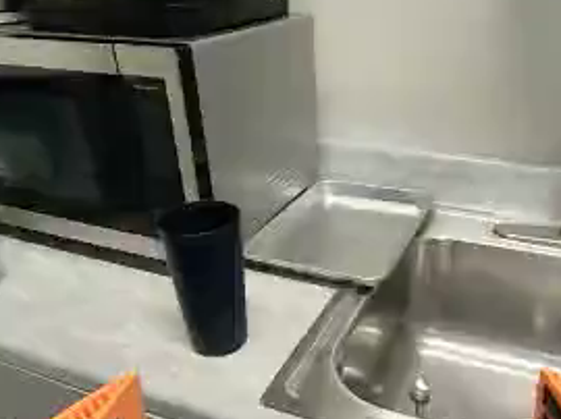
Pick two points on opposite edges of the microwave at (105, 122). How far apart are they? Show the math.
True size ≈ 29.1 cm
Edge pixels: (102, 38), (111, 248)
Apparent size = √((111 − 102)² + (248 − 38)²) = 210 px
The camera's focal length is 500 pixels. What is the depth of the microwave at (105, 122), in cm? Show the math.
Distance from the camera = focal length × true size / apparent size = 500 × 29.1 / 210 = 69.3 cm
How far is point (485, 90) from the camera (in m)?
0.848
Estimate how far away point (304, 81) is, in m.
0.844
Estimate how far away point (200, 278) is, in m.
0.528
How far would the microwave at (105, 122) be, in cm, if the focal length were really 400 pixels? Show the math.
Distance from the camera = focal length × true size / apparent size = 400 × 29.1 / 210 = 55.4 cm
